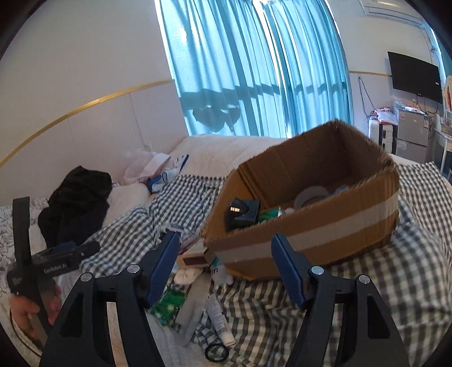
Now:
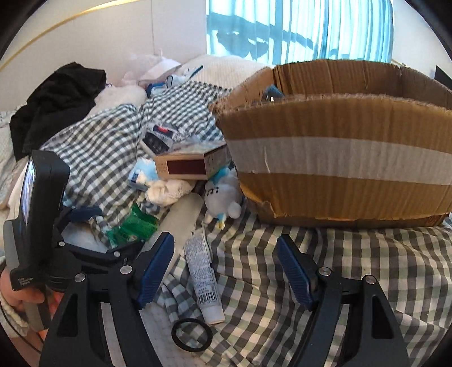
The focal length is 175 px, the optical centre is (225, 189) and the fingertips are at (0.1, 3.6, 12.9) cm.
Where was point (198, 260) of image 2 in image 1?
[214, 311]
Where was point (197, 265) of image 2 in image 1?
[214, 314]
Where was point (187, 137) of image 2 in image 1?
[191, 235]
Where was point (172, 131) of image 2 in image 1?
[180, 231]
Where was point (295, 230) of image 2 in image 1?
[270, 283]
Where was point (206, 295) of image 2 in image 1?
[221, 329]
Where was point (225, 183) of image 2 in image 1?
[221, 264]
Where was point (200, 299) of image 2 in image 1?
[219, 332]
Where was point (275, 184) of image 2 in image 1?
[249, 265]
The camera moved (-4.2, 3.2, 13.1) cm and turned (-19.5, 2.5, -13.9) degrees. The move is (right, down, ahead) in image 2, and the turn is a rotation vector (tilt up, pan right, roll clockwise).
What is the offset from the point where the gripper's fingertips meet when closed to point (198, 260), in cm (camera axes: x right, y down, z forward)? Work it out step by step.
Same point in image 1: (214, 311)
Lens distortion: too large to triangulate
Depth by eye ≈ 17.7 cm
Right of the camera ≈ -2.9 cm
Down from the camera ≈ 7.6 cm
From the fingertips = (right, down, depth) - fingertips = (-2.9, 7.6, 17.7) - (0.1, 3.6, 12.9) = (-3.0, 4.0, 4.8) cm
If I closed now, would that point be between the fingertips? no
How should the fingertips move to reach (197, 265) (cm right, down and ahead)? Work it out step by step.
Same point in image 1: (214, 314)
Lens distortion: too large to triangulate
Depth by eye ≈ 17.2 cm
Right of the camera ≈ -3.0 cm
Down from the camera ≈ 8.1 cm
From the fingertips = (right, down, depth) - fingertips = (-3.0, 8.1, 17.2) - (0.1, 3.6, 12.9) = (-3.1, 4.5, 4.3) cm
If I closed now, would that point be between the fingertips? no
